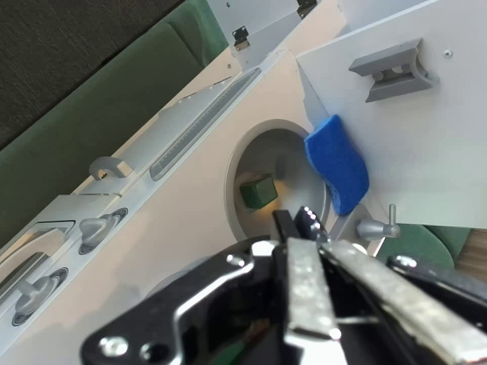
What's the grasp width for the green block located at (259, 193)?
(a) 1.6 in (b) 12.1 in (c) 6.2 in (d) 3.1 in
a
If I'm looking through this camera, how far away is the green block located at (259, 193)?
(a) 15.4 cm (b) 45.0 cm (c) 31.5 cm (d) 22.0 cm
b
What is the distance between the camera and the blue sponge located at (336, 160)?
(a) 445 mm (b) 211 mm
a
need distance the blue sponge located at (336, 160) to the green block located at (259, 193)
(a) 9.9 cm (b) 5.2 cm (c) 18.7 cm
a
